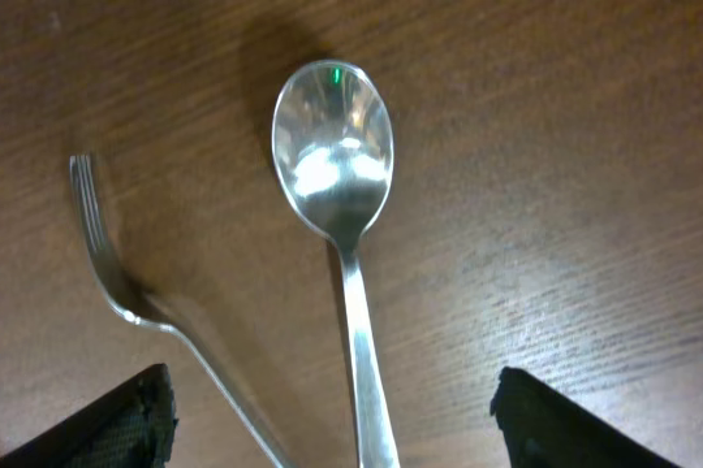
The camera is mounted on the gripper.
Please check if the fingers are aligned to the long metal handle near x=372, y=427 within 4 centimetres. Answer: no
how much further forward from the jaw tips to the shiny metal spoon near x=332, y=128
[centimetres] Reply in plain English. Answer: 7.5 centimetres along the approach axis.
Sighting down the gripper, is the shiny metal spoon near x=332, y=128 within 2 centimetres of that line? Answer: no
By how much, and which way, is the metal fork off to the side of the gripper (centimetres)? Reply in plain English. Answer: Looks like 8.2 centimetres to the left.
Looking down the gripper's axis, how far ahead of the tips is the metal fork (centimetres)? Reply in plain English. Answer: It's 7.3 centimetres.
